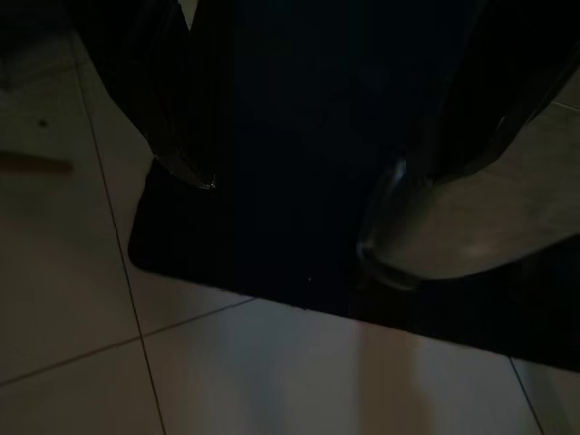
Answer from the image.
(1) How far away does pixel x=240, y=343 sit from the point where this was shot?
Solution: ~61.2 centimetres
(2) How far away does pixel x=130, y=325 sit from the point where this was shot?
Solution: ~61.2 centimetres
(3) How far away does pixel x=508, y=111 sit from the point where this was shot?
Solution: ~7.7 centimetres
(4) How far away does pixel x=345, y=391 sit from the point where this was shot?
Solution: ~61.6 centimetres
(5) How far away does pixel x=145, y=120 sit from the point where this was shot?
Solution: ~7.8 centimetres
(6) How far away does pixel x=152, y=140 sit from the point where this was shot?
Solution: ~8.3 centimetres
